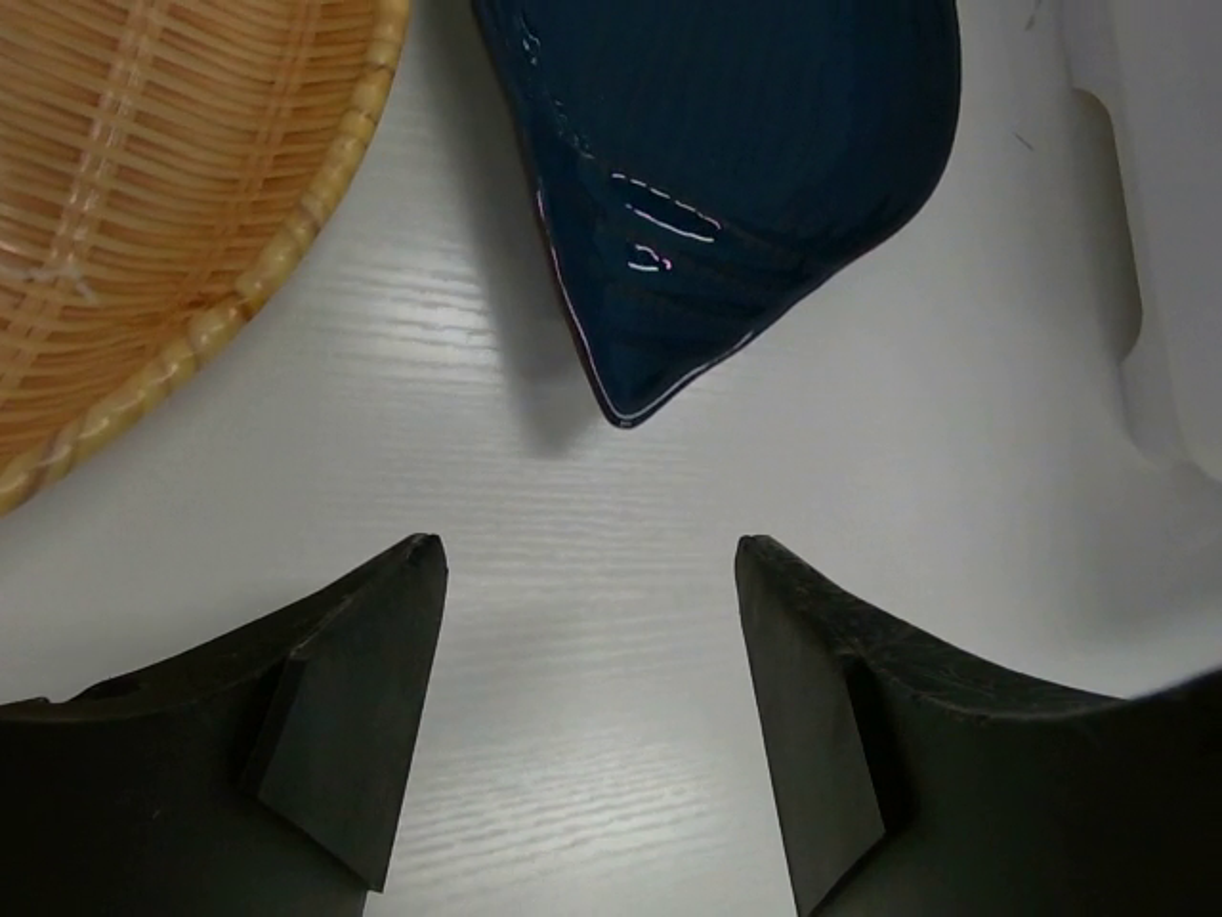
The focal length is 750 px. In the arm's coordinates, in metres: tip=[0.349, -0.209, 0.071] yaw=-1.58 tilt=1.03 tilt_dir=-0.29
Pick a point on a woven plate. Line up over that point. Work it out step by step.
Woven plate: at (184, 138)
Spot straight below the gripper: (505, 545)
Error right in the image ≈ -0.079 m
Error up in the image ≈ 0.094 m
Image right, in the arm's axes = (cos(yaw), sin(yaw)) = (cos(-1.58), sin(-1.58)) = (-0.009, -1.000)
Image up, in the arm's axes = (-sin(yaw), cos(yaw)) = (1.000, -0.009)
Move = error right × image right + error up × image up = -0.079 × (-0.009, -1.000) + 0.094 × (1.000, -0.009) = (0.095, 0.078) m
Goal = tip + move = (0.349, -0.209) + (0.095, 0.078) = (0.444, -0.131) m
Distance to move = √(0.095² + 0.078²) = 0.123 m
Lined up before moving (within 0.02 m)? 0.123 ≥ 0.02, so no
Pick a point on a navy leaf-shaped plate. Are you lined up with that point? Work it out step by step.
Navy leaf-shaped plate: at (722, 148)
Spot straight below the gripper: (505, 545)
Error right in the image ≈ 0.056 m
Error up in the image ≈ 0.113 m
Image right, in the arm's axes = (cos(yaw), sin(yaw)) = (cos(-1.58), sin(-1.58)) = (-0.009, -1.000)
Image up, in the arm's axes = (-sin(yaw), cos(yaw)) = (1.000, -0.009)
Move = error right × image right + error up × image up = 0.056 × (-0.009, -1.000) + 0.113 × (1.000, -0.009) = (0.112, -0.057) m
Goal = tip + move = (0.349, -0.209) + (0.112, -0.057) = (0.461, -0.266) m
Distance to move = √(0.112² + (-0.057)²) = 0.126 m
Lined up (within 0.02 m)? 0.126 ≥ 0.02, so no
